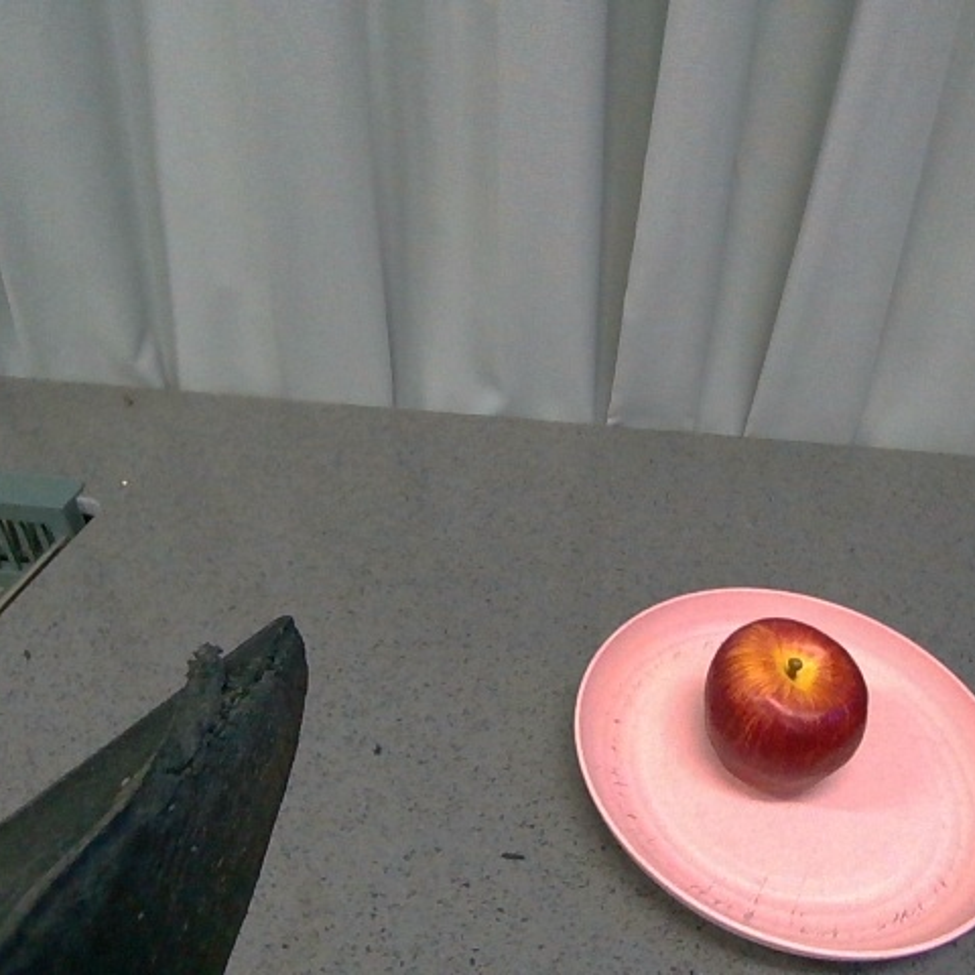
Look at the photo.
Should someone push the apple rightward, as the camera sees it, to bring it within the gripper's reach?
no

If I pad the canvas so the plate at x=898, y=852 ends up centred, which side needs no padding, right or left?
left

If the apple is the target, is a leftward correction in the camera view the wrong move?
yes

